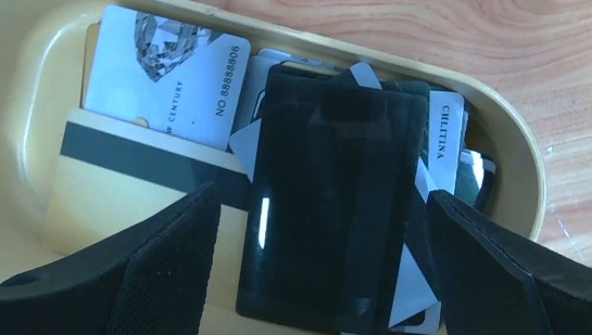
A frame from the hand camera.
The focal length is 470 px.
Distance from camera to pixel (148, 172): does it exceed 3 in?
yes

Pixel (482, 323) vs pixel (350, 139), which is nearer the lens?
pixel (482, 323)

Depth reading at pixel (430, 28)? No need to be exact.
approx. 7 in

